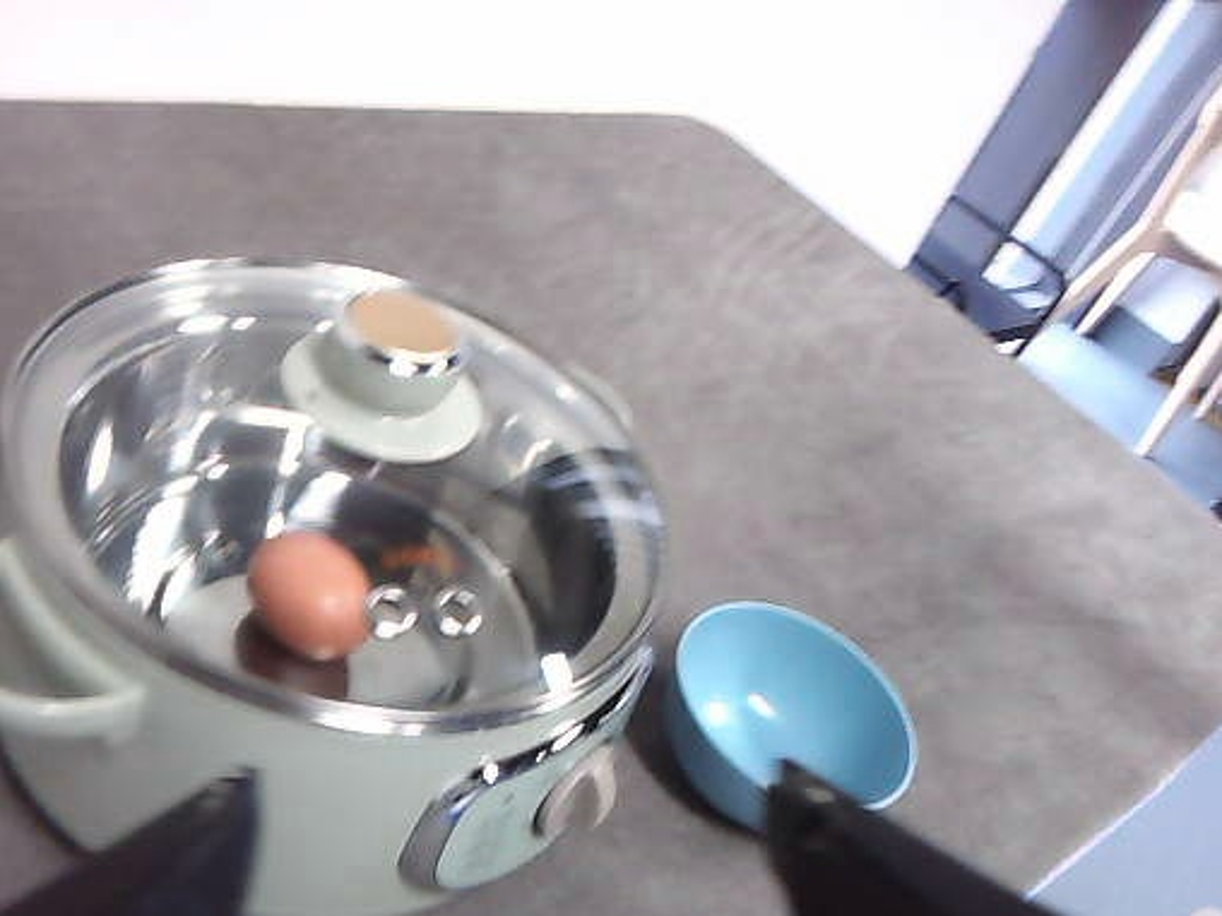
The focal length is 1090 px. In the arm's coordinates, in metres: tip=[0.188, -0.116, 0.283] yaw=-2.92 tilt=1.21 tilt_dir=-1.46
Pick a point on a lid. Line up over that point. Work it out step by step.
Lid: pixel (205, 409)
Going straight down, the gripper lands: below the image
Offset right in the image ≈ -0.081 m
Offset up in the image ≈ 0.291 m
Image right, in the arm's axes = (cos(yaw), sin(yaw)) = (cos(-2.92), sin(-2.92)) = (-0.976, -0.220)
Image up, in the arm's axes = (-sin(yaw), cos(yaw)) = (0.220, -0.976)
Move = offset right × image right + offset up × image up = -0.081 × (-0.976, -0.220) + 0.291 × (0.220, -0.976) = (0.143, -0.266) m
Goal = tip + move = (0.188, -0.116) + (0.143, -0.266) = (0.331, -0.382) m
Distance to move = √(0.143² + (-0.266)²) = 0.302 m
Already lined up (within 0.02 m)? 0.302 ≥ 0.02, so no
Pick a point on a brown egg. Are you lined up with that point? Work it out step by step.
Brown egg: pixel (309, 583)
Going straight down, the gripper lands: below the image
Offset right in the image ≈ -0.026 m
Offset up in the image ≈ 0.229 m
Image right, in the arm's axes = (cos(yaw), sin(yaw)) = (cos(-2.92), sin(-2.92)) = (-0.976, -0.220)
Image up, in the arm's axes = (-sin(yaw), cos(yaw)) = (0.220, -0.976)
Move = offset right × image right + offset up × image up = -0.026 × (-0.976, -0.220) + 0.229 × (0.220, -0.976) = (0.076, -0.218) m
Goal = tip + move = (0.188, -0.116) + (0.076, -0.218) = (0.264, -0.334) m
Distance to move = √(0.076² + (-0.218)²) = 0.231 m
Lined up (within 0.02 m)? 0.231 ≥ 0.02, so no
